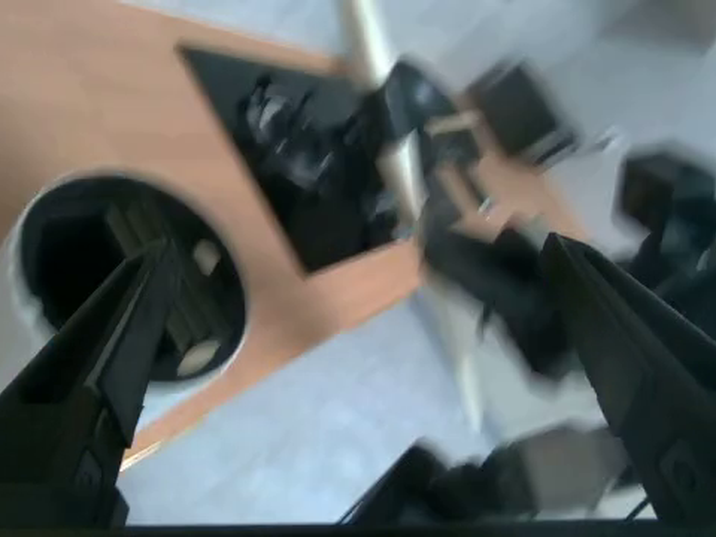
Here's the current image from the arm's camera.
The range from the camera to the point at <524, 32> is 1.67 m.
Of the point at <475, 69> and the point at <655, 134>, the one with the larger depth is the point at <655, 134>.
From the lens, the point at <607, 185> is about 2.18 m away.
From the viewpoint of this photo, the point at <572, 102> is 2.17 m away.
